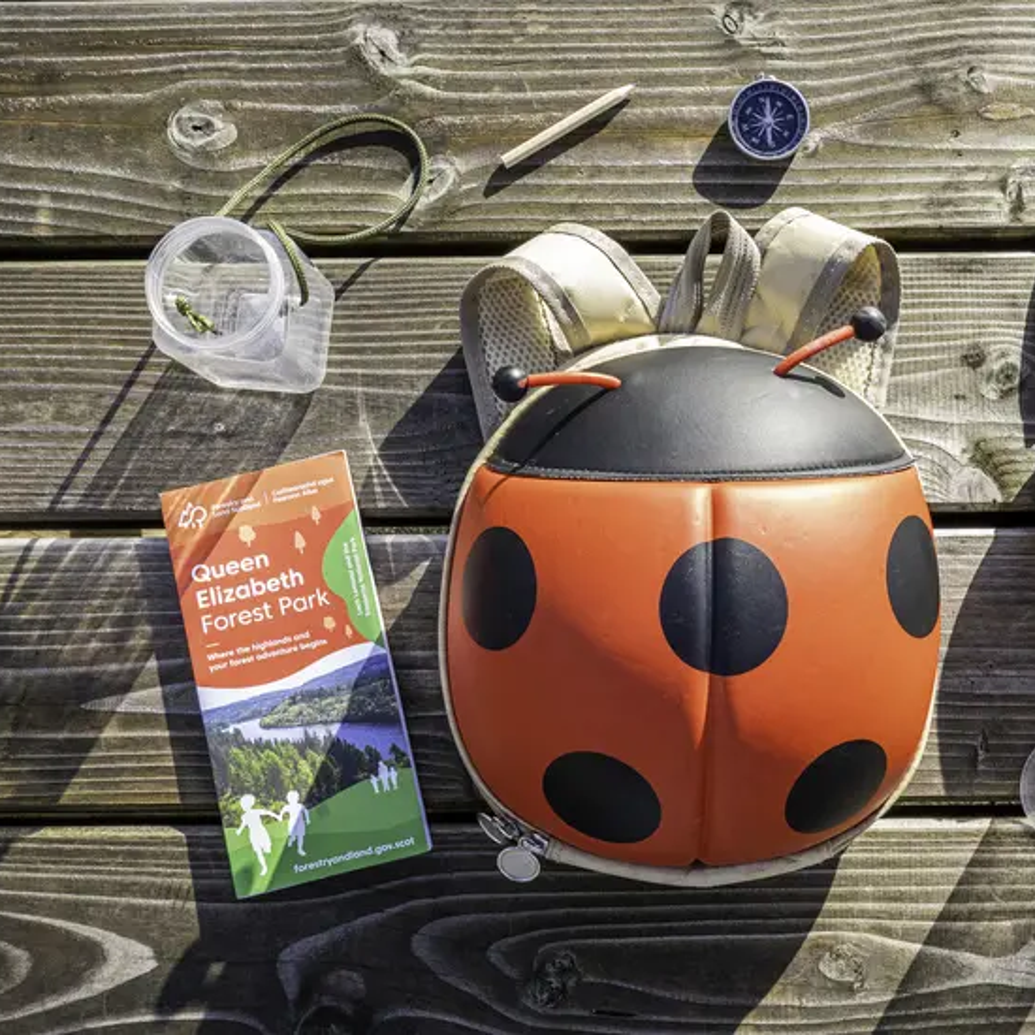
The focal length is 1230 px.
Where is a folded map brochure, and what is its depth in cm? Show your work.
Position in the image: (292, 676)
Opposite edges: (254, 473), (330, 872)
Span in pixels = √((330 − 254)² + (872 − 473)²) = 406 px
Actual span ≈ 22.0 cm
Depth = focal length × actual span / span in pixels = 1230 × 22.0 / 406 = 66.7 cm
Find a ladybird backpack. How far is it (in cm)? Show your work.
Position in the image: (689, 554)
Opposite edges: (678, 881), (717, 215)
Span in pixels = √((717 − 678)² + (881 − 215)²) = 667 px
Actual span ≈ 28.5 cm
Depth = focal length × actual span / span in pixels = 1230 × 28.5 / 667 = 52.6 cm
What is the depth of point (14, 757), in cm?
67.2
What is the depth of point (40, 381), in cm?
68.4
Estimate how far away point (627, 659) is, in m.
0.497
